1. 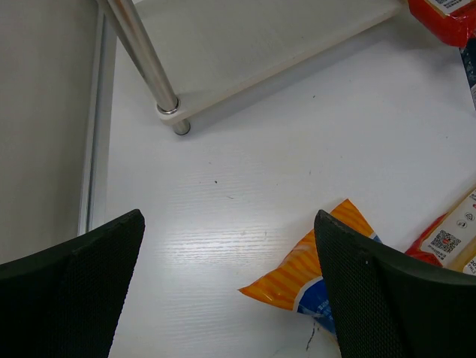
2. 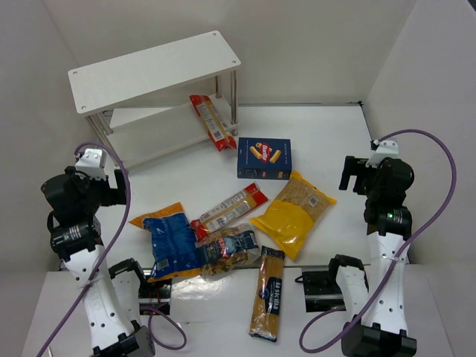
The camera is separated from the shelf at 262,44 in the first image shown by 397 millimeters.
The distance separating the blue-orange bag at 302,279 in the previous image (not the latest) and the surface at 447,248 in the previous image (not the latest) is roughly 194 millimeters.
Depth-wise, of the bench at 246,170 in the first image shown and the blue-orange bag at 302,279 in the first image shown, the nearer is the blue-orange bag.
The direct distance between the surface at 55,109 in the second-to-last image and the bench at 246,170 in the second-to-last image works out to 298 millimeters.
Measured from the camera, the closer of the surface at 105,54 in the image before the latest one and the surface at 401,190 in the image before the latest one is the surface at 401,190 in the image before the latest one.
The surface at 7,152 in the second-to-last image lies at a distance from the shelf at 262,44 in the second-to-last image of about 343 millimeters.
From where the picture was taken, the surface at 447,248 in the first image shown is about 340 millimeters away.
